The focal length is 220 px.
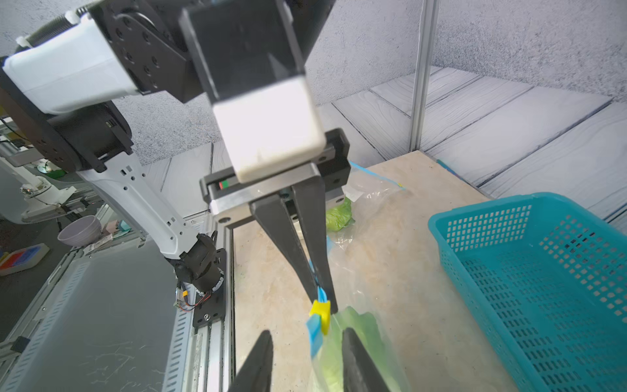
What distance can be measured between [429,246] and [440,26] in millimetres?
543

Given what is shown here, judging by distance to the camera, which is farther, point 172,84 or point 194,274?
point 194,274

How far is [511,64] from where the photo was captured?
470mm

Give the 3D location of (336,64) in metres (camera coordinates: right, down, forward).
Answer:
(0.076, -0.372, 0.610)

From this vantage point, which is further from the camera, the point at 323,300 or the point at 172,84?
the point at 172,84

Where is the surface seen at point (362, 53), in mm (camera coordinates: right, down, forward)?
(147, -399, 606)

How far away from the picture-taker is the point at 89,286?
2.010ft

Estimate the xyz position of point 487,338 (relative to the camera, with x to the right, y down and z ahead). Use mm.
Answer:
(290, 197, 356)

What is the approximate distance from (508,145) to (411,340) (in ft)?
1.559

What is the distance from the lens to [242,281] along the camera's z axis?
1.759ft

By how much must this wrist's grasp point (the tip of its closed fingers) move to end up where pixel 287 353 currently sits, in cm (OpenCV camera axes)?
(-4.1, 20.1, 31.2)

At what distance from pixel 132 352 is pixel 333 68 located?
2.621 feet

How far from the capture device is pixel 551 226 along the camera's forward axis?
409 millimetres

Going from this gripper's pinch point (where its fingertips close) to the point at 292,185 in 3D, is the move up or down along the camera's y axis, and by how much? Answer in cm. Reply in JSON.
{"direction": "up", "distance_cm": 6.3}

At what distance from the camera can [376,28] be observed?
578mm

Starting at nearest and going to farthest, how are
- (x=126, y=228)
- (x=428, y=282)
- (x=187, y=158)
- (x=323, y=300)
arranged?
(x=323, y=300), (x=428, y=282), (x=187, y=158), (x=126, y=228)

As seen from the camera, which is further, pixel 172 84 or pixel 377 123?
pixel 377 123

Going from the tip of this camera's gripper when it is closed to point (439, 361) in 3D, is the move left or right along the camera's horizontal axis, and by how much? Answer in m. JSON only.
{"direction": "right", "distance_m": 0.211}

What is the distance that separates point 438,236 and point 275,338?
1.170 ft

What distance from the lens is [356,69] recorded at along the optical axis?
2.061 ft

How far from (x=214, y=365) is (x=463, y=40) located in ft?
2.887

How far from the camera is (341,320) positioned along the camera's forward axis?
0.177 m

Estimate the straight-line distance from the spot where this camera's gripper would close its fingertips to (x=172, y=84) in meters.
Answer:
0.192

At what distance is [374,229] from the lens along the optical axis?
0.562m

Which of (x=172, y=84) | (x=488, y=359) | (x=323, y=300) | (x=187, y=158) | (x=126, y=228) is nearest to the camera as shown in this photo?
(x=323, y=300)

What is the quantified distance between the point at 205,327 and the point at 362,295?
0.339 m

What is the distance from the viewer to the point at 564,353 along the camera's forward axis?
32.7cm
